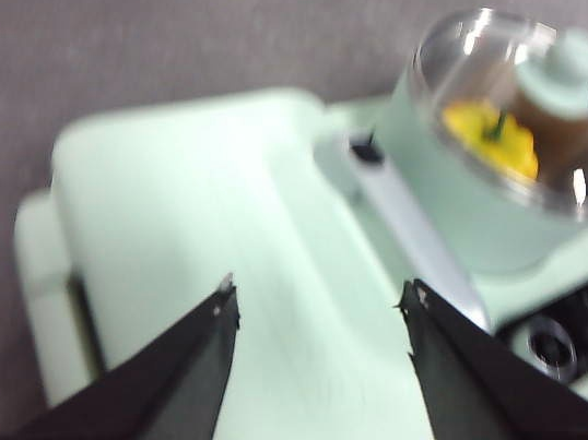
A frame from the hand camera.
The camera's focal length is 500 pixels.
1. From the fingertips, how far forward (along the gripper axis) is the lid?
8 inches
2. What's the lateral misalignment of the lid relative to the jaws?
right by 6 inches
